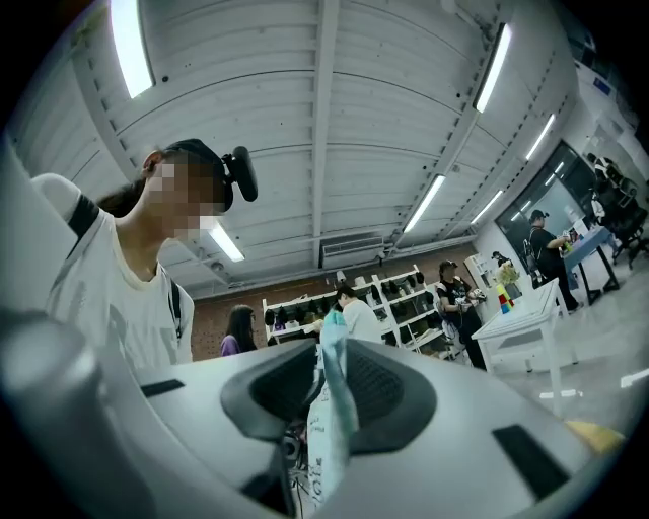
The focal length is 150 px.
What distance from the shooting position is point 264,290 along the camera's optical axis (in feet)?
10.41

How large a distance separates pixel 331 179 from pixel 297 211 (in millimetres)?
669

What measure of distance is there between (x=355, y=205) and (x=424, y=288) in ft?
6.75

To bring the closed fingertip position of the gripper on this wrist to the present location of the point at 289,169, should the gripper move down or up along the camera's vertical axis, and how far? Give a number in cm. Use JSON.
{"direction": "up", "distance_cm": 115.4}

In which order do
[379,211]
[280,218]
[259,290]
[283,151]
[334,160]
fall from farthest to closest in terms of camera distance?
[259,290] > [379,211] > [280,218] > [334,160] > [283,151]

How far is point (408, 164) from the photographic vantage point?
1849 millimetres

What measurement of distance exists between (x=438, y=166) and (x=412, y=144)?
690 mm

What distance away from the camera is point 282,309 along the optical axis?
2.30m

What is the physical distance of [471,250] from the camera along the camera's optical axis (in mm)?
4083

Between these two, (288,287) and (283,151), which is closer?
(283,151)

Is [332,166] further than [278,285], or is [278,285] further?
[278,285]

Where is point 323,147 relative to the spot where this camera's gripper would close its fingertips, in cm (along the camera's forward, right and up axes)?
(117.0, -3.2, 119.0)

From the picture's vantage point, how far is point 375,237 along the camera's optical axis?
299.5 centimetres

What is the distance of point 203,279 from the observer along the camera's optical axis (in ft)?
9.29

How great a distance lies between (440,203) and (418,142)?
5.909 ft

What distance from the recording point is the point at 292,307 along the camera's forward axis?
2395 mm

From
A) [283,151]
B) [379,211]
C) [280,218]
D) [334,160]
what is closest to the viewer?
[283,151]

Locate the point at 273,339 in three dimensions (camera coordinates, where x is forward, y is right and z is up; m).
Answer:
(2.156, -0.844, -1.155)

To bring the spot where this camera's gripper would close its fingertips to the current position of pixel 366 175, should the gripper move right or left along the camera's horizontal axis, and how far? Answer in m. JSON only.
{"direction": "right", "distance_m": 0.541}

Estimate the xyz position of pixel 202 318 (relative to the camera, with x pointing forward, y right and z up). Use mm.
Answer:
(2806, -2861, -1242)

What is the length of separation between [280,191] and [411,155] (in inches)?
73.35

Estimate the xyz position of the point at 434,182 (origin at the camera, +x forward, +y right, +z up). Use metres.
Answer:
(1.749, 1.496, 1.146)

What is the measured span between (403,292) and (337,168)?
2359 millimetres

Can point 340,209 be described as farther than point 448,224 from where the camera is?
No

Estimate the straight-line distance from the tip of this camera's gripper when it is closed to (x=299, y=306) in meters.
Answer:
2.45

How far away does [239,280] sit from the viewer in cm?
334.4

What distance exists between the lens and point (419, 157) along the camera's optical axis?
175.8 centimetres
